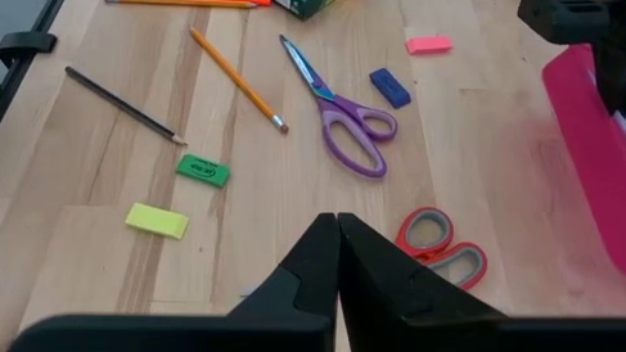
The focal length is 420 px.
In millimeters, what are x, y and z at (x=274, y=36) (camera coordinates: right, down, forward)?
(-45, -162, 474)

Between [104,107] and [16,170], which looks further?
[104,107]

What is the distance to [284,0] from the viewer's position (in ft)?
1.597

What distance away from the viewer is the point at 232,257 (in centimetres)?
33.7

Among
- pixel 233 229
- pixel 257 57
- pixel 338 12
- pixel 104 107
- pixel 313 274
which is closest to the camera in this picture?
pixel 313 274

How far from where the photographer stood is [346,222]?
100 mm

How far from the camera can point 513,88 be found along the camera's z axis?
0.454 meters

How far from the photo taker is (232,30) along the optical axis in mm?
474

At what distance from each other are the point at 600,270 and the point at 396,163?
0.186 meters

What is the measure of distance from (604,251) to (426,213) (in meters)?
0.152

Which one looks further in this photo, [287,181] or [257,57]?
[257,57]

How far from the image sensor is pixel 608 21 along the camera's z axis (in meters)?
0.267

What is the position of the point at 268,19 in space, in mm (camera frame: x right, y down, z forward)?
(-54, -187, 487)

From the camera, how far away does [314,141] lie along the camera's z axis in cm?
40.1

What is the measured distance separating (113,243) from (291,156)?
0.558 feet

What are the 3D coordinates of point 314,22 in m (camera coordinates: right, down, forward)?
(0.001, -0.184, 0.491)

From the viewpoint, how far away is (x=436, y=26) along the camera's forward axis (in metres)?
0.499

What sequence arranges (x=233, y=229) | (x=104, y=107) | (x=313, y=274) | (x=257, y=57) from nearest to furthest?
(x=313, y=274) → (x=233, y=229) → (x=104, y=107) → (x=257, y=57)

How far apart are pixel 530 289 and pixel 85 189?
0.382 meters

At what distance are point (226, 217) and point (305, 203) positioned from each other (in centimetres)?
6.9

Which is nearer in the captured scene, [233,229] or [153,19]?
[233,229]

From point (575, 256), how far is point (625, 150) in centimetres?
9.9

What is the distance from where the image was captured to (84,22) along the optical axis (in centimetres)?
46.8
